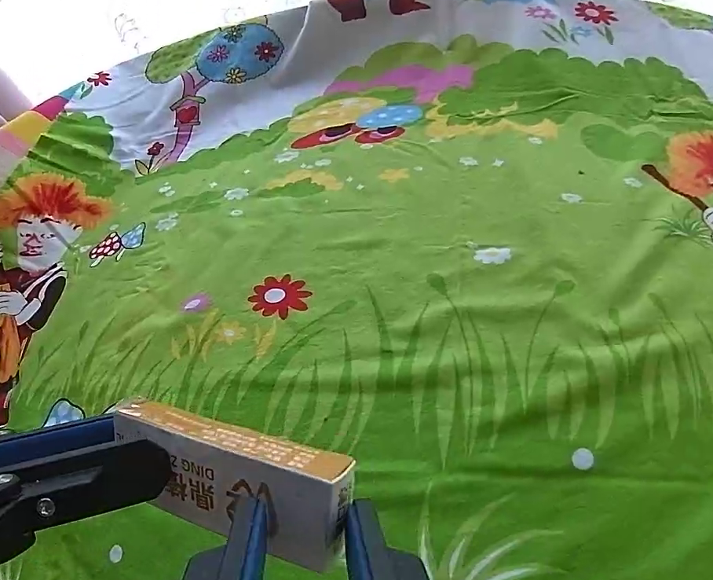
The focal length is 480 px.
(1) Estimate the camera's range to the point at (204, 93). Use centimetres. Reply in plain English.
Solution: From the lens, the point at (204, 93) is about 49.2 centimeters away.
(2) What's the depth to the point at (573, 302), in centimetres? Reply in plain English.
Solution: The point at (573, 302) has a depth from the camera of 23.7 centimeters.
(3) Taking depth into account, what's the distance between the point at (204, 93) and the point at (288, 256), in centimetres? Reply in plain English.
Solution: From the point at (204, 93) to the point at (288, 256) it is 29.7 centimeters.
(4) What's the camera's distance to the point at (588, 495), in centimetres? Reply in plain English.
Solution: The camera depth at the point at (588, 495) is 17.4 centimeters.
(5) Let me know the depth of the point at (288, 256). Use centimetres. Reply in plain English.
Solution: Along the camera's viewing axis, the point at (288, 256) is 30.9 centimeters out.
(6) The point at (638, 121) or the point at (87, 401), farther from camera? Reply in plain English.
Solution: Of the point at (638, 121) and the point at (87, 401), the more distant from the viewpoint is the point at (638, 121).
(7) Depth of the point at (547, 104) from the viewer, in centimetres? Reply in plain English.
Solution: Relative to the camera, the point at (547, 104) sits at a depth of 36.0 centimeters.
